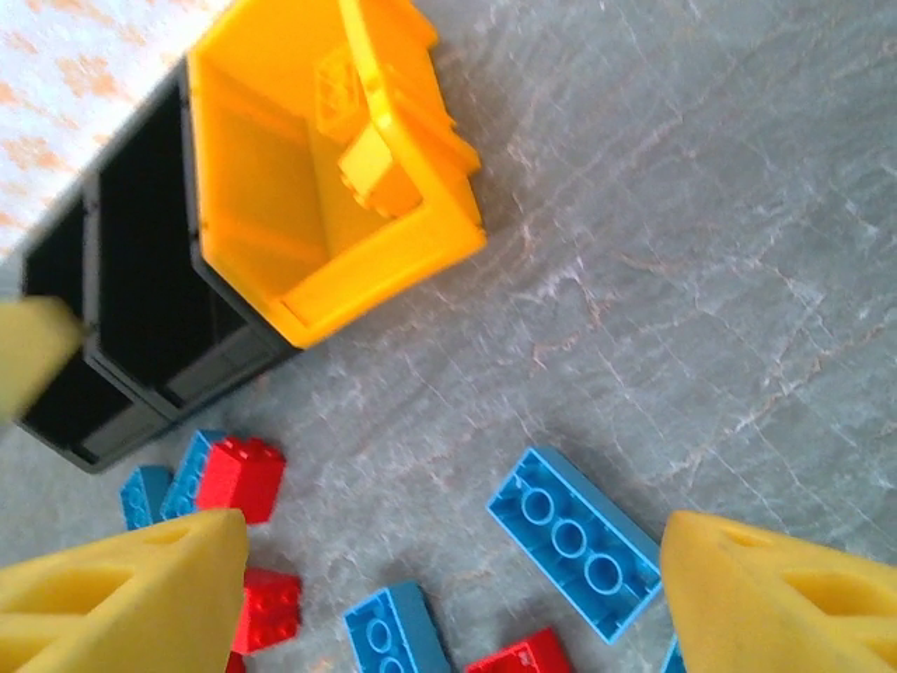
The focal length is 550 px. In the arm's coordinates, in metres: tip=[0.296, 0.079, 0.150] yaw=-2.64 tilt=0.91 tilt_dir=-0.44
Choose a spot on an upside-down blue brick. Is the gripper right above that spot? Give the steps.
Upside-down blue brick: at (575, 539)
Spot straight below the gripper: (680, 498)
Offset right in the picture ≈ -0.033 m
Offset up in the picture ≈ -0.014 m
Picture right, in the arm's axes = (cos(yaw), sin(yaw)) = (cos(-2.64), sin(-2.64)) = (-0.877, -0.481)
Picture up, in the arm's axes = (-sin(yaw), cos(yaw)) = (0.481, -0.877)
Move = offset right × picture right + offset up × picture up = -0.033 × (-0.877, -0.481) + (-0.014) × (0.481, -0.877) = (0.022, 0.028) m
New position = tip + move = (0.296, 0.079) + (0.022, 0.028) = (0.318, 0.107) m
Length of the move = √(0.022² + 0.028²) = 0.036 m
Lined up (within 0.02 m)? 0.036 ≥ 0.02, so no
